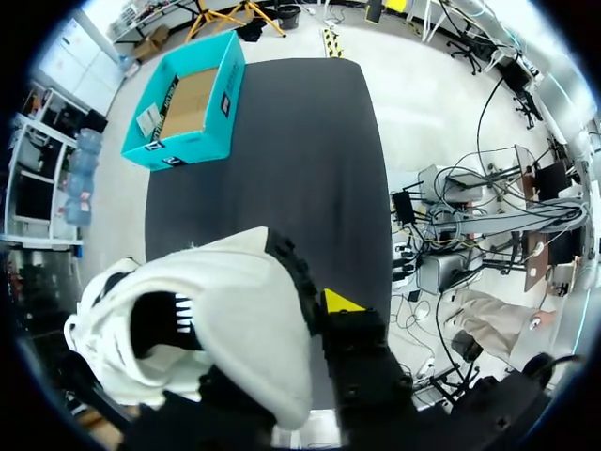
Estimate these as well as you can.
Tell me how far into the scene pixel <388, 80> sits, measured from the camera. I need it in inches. 53.1
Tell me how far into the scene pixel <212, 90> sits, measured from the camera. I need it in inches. 13.2
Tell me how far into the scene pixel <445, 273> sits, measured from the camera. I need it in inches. 34.8
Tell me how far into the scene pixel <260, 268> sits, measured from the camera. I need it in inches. 3.6
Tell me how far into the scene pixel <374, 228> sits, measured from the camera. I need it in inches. 18.6
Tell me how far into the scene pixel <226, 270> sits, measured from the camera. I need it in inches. 3.2
